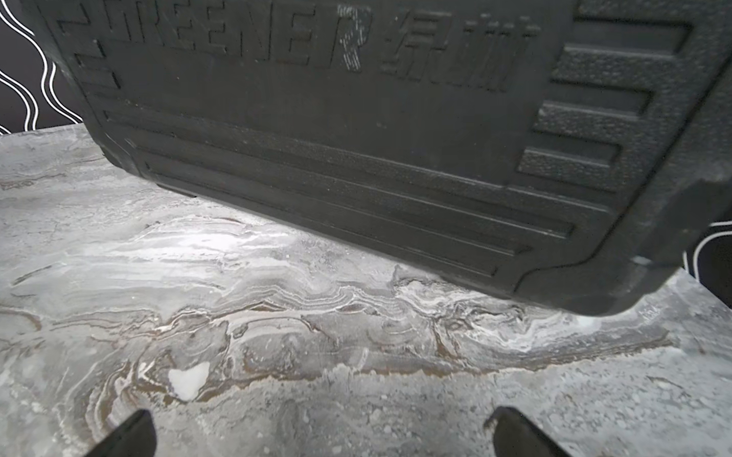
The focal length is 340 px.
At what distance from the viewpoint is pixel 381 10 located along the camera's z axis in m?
0.132

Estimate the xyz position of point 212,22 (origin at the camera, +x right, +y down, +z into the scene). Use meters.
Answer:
(-0.072, -0.090, 0.155)

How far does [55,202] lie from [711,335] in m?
0.446

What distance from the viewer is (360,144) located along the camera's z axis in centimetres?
17.0

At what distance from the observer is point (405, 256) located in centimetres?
20.7

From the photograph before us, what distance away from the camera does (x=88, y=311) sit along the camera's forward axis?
18.9 centimetres

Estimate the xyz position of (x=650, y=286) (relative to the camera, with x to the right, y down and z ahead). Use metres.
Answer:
(0.127, 0.025, 0.170)

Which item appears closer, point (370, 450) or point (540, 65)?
point (540, 65)

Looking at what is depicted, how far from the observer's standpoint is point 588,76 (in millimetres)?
125

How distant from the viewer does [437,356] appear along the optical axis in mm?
181

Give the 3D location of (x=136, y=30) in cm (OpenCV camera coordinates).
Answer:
(-12.3, -9.8, 17.1)

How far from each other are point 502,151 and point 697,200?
2.67 inches

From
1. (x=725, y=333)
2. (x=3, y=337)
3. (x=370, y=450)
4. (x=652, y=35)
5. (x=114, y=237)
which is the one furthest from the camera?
(x=114, y=237)

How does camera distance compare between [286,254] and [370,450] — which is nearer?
[370,450]

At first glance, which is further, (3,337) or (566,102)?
(3,337)

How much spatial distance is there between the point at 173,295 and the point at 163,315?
0.014 meters

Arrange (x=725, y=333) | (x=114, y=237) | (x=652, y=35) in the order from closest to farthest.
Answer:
(x=652, y=35), (x=725, y=333), (x=114, y=237)

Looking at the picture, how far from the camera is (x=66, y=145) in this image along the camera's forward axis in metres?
0.317

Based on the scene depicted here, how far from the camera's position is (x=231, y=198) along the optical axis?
22.9 centimetres

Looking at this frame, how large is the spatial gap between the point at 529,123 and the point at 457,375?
11.3 centimetres

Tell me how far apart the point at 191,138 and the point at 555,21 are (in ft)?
0.629

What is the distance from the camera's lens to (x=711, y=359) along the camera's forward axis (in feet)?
0.626
